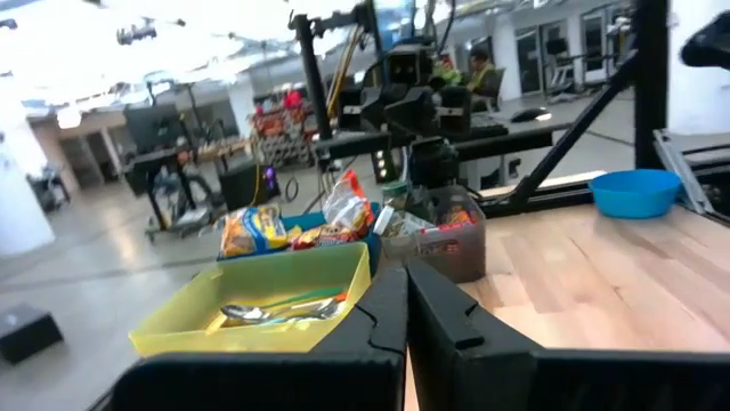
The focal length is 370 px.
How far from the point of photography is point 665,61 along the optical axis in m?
0.565

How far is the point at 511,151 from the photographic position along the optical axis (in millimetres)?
1085

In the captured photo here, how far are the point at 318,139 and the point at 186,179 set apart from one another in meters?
3.877

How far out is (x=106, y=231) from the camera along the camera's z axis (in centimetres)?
503.9

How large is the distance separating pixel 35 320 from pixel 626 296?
3.211 meters

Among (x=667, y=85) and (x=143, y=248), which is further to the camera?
(x=143, y=248)

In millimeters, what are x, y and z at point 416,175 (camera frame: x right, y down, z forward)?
(86, -59, 652)

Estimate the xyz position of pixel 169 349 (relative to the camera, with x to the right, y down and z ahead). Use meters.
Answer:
(-0.212, 0.151, 0.392)

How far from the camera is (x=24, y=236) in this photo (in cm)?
452.6

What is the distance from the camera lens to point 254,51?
486.1 cm

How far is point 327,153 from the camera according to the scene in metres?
1.224

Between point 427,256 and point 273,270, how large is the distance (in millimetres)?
232

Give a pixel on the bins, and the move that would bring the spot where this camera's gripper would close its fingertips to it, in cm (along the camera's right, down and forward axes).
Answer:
(459, 258), offset (10.6, 4.4, 36.3)

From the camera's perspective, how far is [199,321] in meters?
0.512

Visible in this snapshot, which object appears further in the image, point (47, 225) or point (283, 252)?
point (47, 225)

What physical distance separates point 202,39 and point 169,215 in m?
2.296

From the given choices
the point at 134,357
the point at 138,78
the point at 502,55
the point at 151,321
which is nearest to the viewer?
the point at 151,321

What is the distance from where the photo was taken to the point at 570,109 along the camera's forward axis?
14.653 feet
